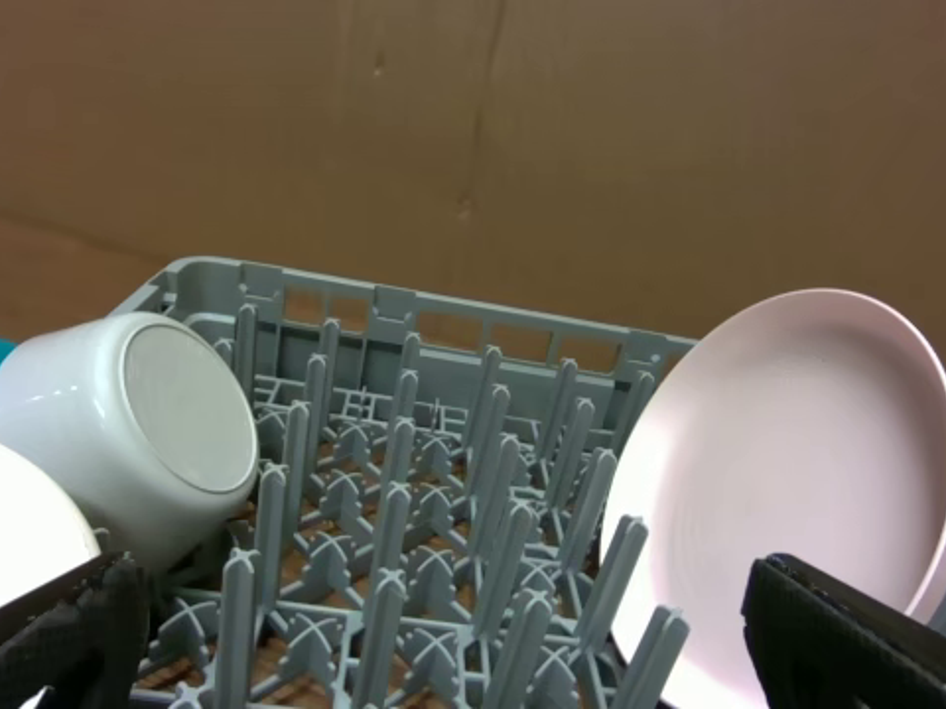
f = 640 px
| the pinkish-white plate at (799,451) horizontal side vs hand | Right. |
| lens-to-pinkish-white plate at (799,451) distance | 28 centimeters. |
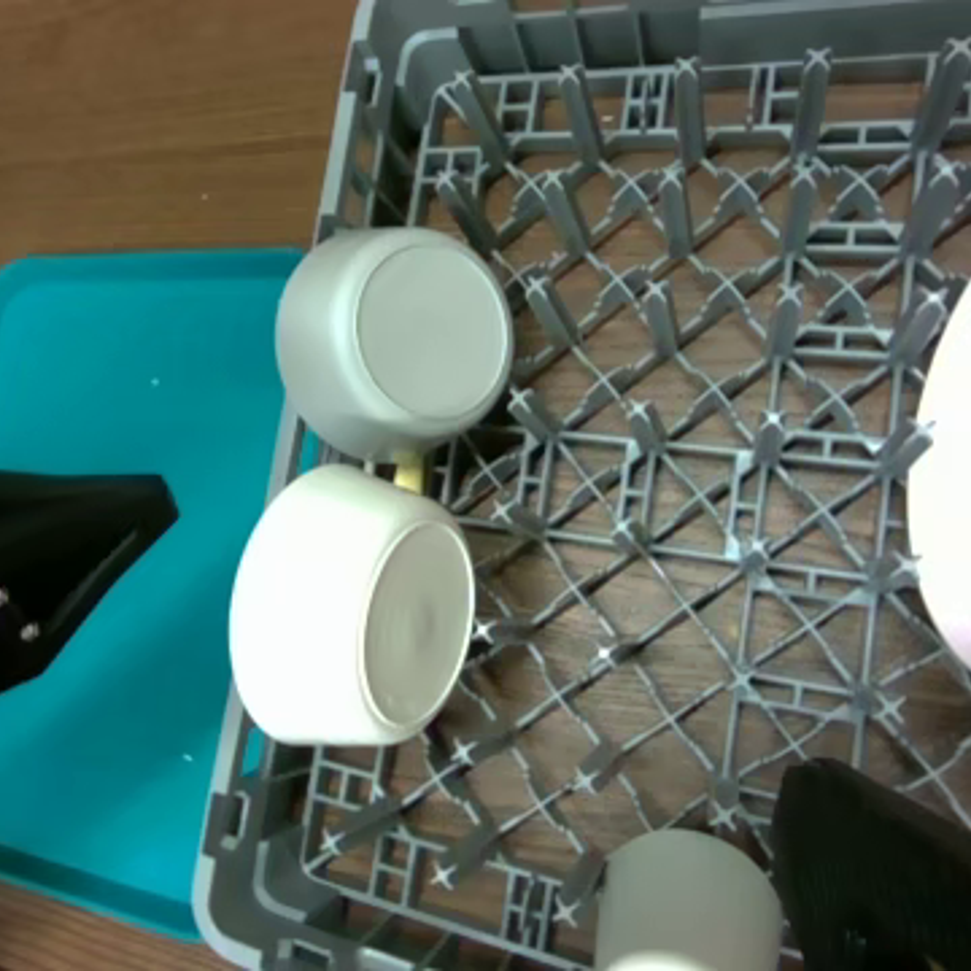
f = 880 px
| lens-to-white bowl at (351,610) distance | 34 centimeters. |
